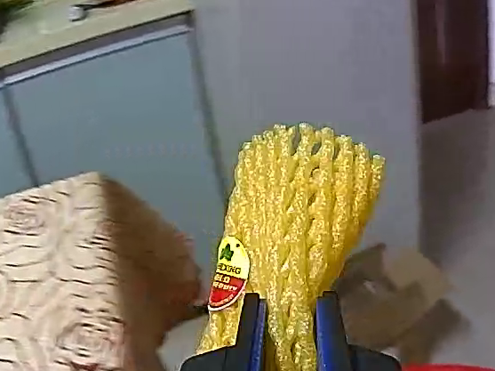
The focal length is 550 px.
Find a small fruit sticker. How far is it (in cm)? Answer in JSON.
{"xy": [233, 262], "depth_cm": 13.7}
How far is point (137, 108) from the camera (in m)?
1.05
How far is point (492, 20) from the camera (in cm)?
213.3
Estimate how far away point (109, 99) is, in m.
1.02
